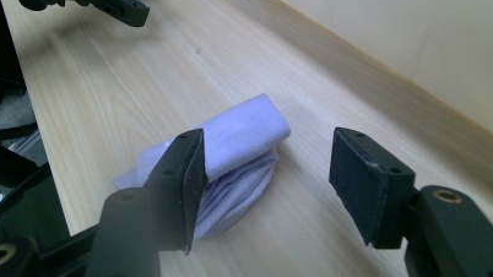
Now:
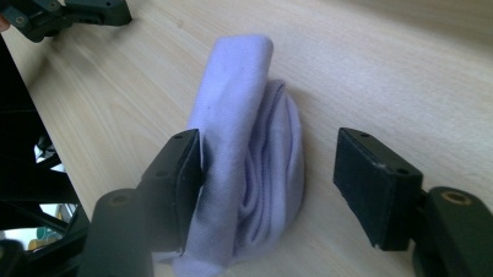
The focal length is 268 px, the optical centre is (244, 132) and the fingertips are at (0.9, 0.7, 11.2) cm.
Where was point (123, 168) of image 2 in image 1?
[111, 157]
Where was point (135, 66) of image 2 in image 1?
[146, 72]
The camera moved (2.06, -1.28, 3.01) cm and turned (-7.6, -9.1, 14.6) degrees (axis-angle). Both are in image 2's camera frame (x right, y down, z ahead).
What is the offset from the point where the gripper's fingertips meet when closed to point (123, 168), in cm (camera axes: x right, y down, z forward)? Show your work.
Match in image 1: (111, 157)
Lens distortion: small
Without the rotation = (111, 157) rotated by (7.6, 9.1, -14.6) degrees = (167, 147)
Disparity in x = 167 - 123 = 44 px
Pixels from centre = 167 - 244 = -77 px
Depth = (focal length * move right - pixels from centre * move ahead) / disparity = (268 * 2.06 - (-77) * 3.01) / 44 = (552.08 - (-231.77)) / 44 = 783.85 / 44 = 17.8 cm
Right of the camera = (x - centre x) * depth / focal length = (123 - 244) * 17.8 / 268 = -8.0 cm
Down from the camera = (y - centre y) * depth / focal length = (168 - 132) * 17.8 / 268 = 2.4 cm
Offset = (right, down, depth) - fingertips = (-8.0, 2.4, 17.8) - (0.9, 0.7, 11.2) = (-8.9, 1.7, 6.6) cm
Would the fingertips close on that exact spot? no
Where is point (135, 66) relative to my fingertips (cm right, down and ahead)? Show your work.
Match in image 1: (146, 72)
Lens distortion: small
Without the rotation = (146, 72) rotated by (7.6, 9.1, -14.6) degrees = (173, 59)
Disparity in x = 173 - 135 = 38 px
Pixels from centre = 173 - 244 = -71 px
Depth = (focal length * move right - pixels from centre * move ahead) / disparity = (268 * 2.06 - (-71) * 3.01) / 38 = (552.08 - (-213.71)) / 38 = 765.79 / 38 = 20.2 cm
Right of the camera = (x - centre x) * depth / focal length = (135 - 244) * 20.2 / 268 = -8.2 cm
Down from the camera = (y - centre y) * depth / focal length = (66 - 132) * 20.2 / 268 = -5.0 cm
Offset = (right, down, depth) - fingertips = (-8.2, -5.0, 20.2) - (0.9, 0.7, 11.2) = (-9.1, -5.7, 9.0) cm
Would the fingertips close on that exact spot? no
